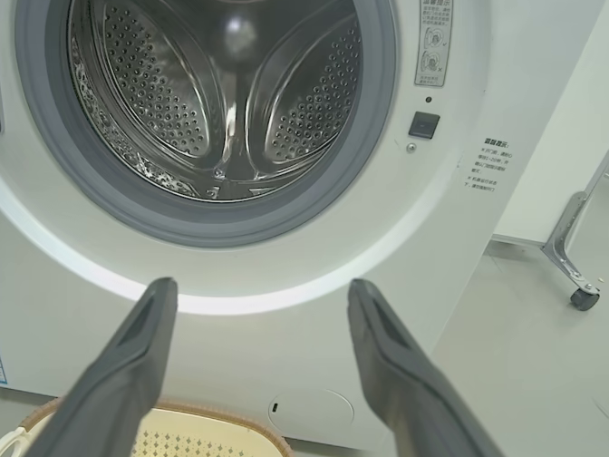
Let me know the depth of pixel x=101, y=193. 43.1 centimetres
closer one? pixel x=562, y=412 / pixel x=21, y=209 pixel x=21, y=209
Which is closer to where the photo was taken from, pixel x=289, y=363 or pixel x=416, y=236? pixel x=416, y=236
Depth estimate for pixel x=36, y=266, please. 45.0 centimetres
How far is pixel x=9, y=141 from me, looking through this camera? 39.6 centimetres
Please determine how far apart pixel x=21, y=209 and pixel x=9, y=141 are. 7.4 centimetres
